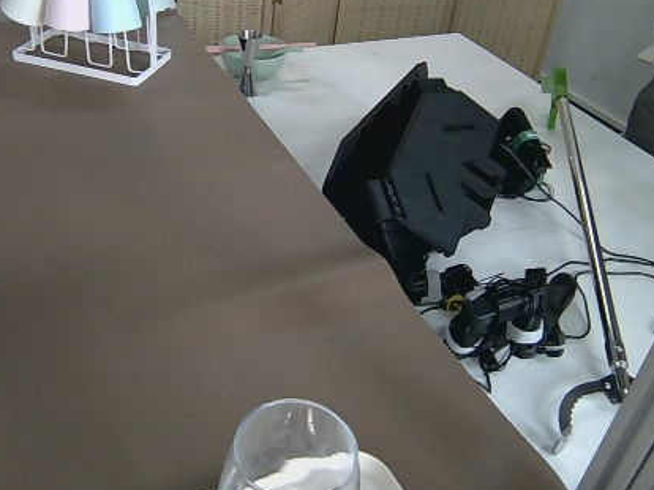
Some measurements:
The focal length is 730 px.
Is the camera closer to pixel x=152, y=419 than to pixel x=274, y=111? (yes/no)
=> Yes.
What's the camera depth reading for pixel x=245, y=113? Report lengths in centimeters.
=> 107.9
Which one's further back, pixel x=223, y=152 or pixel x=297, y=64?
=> pixel x=297, y=64
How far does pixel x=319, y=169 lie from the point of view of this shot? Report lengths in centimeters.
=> 116.8
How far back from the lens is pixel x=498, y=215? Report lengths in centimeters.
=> 111.1
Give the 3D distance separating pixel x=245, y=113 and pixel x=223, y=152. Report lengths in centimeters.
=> 12.5
